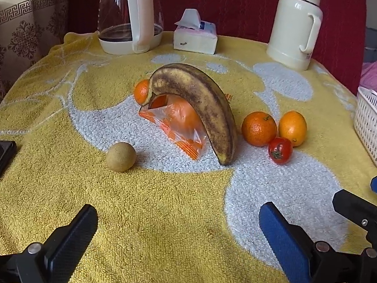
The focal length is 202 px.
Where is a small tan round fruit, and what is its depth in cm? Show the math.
Location: (121, 156)
Endpoints: (105, 157), (137, 157)
Size in the image = 137 - 105 = 32 px
Actual size ≈ 2.9 cm
Distance = focal length · actual size / size in the image = 202 · 2.9 / 32 = 18.3 cm
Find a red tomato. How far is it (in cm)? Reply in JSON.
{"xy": [280, 150], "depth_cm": 18.8}
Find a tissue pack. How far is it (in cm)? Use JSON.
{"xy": [195, 36], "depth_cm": 38.2}
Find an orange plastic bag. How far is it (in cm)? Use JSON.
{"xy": [180, 125], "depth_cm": 19.8}
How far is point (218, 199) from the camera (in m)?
0.168
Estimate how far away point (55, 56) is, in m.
0.343
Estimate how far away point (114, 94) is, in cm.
27.2
